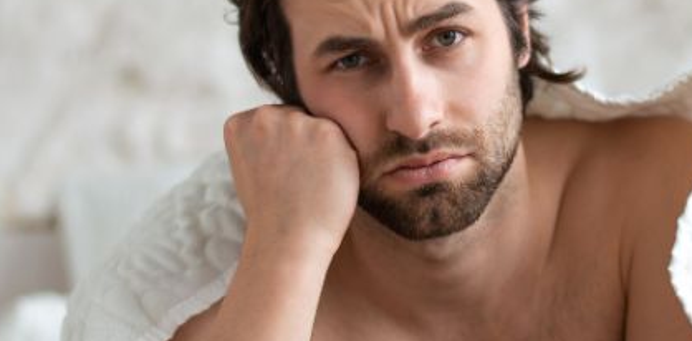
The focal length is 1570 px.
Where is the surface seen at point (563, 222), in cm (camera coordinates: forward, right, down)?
(154, 22, 5)

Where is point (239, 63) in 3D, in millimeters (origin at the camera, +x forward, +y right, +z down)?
(2963, -198, -199)

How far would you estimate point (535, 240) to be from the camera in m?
1.53

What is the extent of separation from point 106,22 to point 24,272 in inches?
19.2

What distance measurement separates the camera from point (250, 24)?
156 centimetres

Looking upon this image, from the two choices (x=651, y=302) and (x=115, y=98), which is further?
(x=115, y=98)

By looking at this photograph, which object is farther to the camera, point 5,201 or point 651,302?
point 5,201

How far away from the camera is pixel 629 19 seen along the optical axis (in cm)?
289

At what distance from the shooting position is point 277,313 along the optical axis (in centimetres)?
128

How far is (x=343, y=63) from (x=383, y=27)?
6cm

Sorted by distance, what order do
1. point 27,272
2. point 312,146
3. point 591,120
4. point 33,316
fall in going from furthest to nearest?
point 27,272 > point 33,316 > point 591,120 > point 312,146

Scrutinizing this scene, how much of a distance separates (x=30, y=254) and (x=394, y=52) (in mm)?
1662

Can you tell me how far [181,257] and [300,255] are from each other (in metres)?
0.18

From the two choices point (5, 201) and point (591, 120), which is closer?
point (591, 120)

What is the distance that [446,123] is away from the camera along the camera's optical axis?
4.51 ft

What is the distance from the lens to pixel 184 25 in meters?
2.95

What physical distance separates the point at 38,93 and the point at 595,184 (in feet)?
5.44

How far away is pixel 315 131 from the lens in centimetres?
138

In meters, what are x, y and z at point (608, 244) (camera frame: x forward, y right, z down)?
(1.50, 0.25, 0.07)

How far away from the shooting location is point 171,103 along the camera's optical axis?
2.97 m

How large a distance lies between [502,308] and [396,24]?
12.4 inches

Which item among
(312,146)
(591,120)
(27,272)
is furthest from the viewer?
(27,272)

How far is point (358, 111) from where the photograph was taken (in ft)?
4.56
